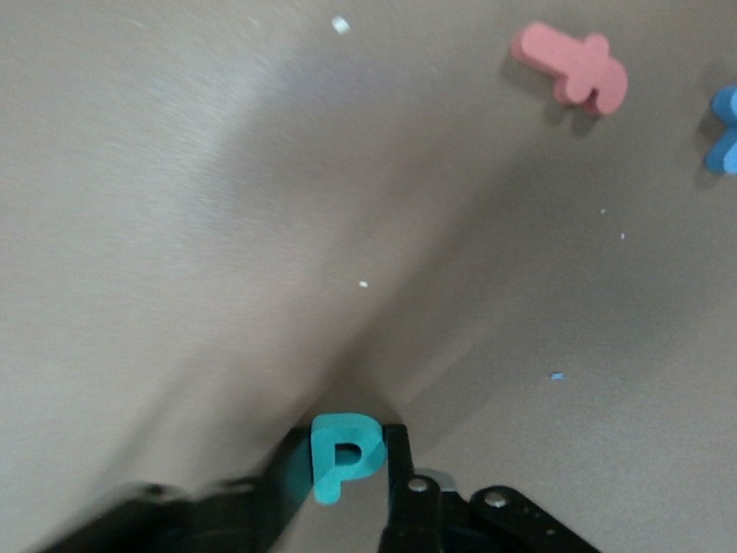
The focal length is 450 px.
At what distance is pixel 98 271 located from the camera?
136 millimetres

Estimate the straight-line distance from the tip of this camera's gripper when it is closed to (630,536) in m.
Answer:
0.12

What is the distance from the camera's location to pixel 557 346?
153 millimetres

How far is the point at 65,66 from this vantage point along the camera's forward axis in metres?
0.12

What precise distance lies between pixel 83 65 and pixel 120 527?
118 mm

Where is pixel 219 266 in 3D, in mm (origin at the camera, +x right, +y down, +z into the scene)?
(-47, -5, 138)

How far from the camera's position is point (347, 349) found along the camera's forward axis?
148mm

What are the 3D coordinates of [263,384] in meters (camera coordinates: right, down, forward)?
(-0.037, 0.035, 0.150)

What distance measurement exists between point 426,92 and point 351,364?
88 millimetres

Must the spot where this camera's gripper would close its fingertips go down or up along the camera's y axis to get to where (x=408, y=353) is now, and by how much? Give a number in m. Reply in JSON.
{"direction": "up", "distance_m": 0.038}

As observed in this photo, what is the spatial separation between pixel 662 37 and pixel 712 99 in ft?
0.08

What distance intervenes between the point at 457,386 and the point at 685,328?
0.08m

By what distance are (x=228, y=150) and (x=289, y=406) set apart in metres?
0.09

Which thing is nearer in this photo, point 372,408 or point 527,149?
point 527,149

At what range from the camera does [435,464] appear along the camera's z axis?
0.535 ft

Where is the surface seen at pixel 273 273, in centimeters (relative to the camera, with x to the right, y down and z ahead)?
(-3.1, -0.2, 14.0)

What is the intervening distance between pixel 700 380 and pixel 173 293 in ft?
0.61

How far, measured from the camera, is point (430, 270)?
142 mm

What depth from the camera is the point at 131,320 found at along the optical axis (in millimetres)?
141

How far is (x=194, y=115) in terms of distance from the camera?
4.94 inches

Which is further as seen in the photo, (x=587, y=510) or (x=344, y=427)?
(x=587, y=510)

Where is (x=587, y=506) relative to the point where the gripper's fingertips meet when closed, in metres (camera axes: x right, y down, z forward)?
(0.095, 0.026, 0.009)

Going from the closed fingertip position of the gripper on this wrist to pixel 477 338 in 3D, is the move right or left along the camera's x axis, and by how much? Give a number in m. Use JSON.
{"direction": "right", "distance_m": 0.046}

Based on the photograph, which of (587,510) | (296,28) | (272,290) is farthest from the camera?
(587,510)

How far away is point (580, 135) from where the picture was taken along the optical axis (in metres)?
0.13

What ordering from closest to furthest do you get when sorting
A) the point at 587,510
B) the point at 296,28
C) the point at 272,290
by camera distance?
the point at 296,28 < the point at 272,290 < the point at 587,510
